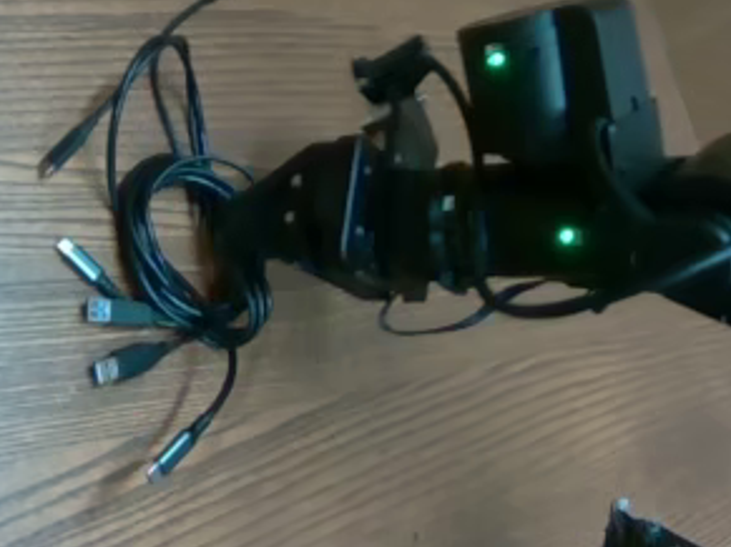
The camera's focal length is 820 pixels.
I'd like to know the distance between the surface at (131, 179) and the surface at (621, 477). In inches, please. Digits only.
19.0

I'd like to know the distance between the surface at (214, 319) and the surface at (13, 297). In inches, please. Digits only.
4.6

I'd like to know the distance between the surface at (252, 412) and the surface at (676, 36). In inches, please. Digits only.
30.4

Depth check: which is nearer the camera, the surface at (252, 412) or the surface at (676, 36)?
surface at (252, 412)

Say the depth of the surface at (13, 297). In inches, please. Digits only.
15.7

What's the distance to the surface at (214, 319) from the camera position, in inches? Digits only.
18.3

